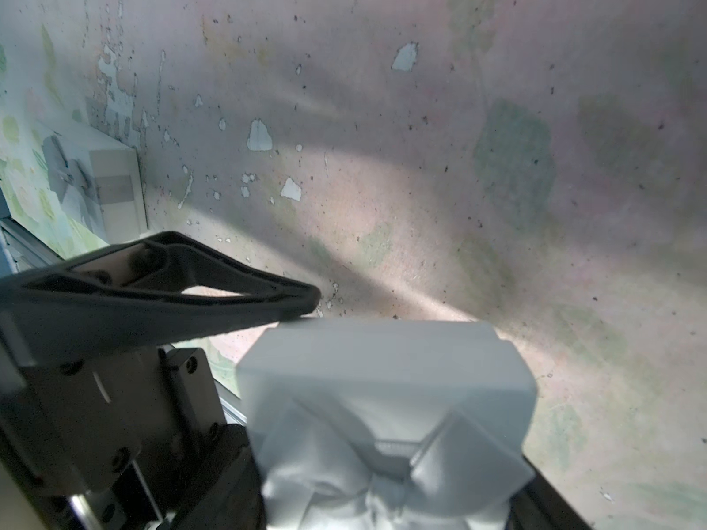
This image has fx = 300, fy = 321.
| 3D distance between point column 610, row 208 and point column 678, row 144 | 1 inch |
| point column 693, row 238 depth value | 4 inches |
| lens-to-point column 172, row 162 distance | 10 inches |
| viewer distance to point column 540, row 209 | 5 inches |
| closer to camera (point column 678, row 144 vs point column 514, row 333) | point column 678, row 144 |
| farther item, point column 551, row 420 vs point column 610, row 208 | point column 551, row 420 |
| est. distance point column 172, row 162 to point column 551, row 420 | 12 inches |
